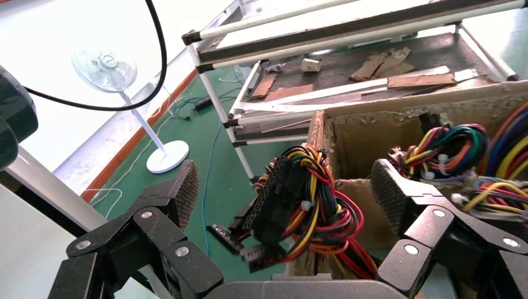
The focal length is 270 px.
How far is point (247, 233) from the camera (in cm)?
16.6
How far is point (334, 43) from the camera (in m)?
0.869
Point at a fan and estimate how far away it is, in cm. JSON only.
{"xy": [105, 68], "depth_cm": 156.5}
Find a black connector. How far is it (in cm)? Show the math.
Pixel: (261, 255)
Edges: (245, 261), (283, 248)
Size in pixels = sqrt((283 - 245)**2 + (261 - 248)**2) = 40 px
Real size ~ 2.2 cm
Depth = focal length * real size / size in pixels = 270 * 2.2 / 40 = 14.8 cm
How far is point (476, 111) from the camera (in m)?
0.228
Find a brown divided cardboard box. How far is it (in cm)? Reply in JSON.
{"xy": [356, 130], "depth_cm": 26.5}
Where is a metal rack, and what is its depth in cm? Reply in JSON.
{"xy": [248, 52], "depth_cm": 95.2}
